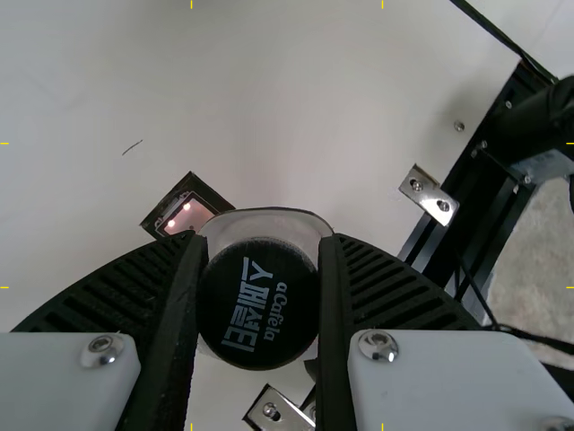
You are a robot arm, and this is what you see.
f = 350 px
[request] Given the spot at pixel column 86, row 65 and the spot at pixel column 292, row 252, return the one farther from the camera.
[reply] spot at pixel column 86, row 65
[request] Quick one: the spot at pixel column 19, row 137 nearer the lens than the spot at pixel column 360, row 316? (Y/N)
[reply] N
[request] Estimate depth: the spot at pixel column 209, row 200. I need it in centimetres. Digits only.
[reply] 34.6
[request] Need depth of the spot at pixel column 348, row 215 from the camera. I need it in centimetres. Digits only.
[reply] 37.2
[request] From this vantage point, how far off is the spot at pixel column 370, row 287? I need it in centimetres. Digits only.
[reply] 9.4
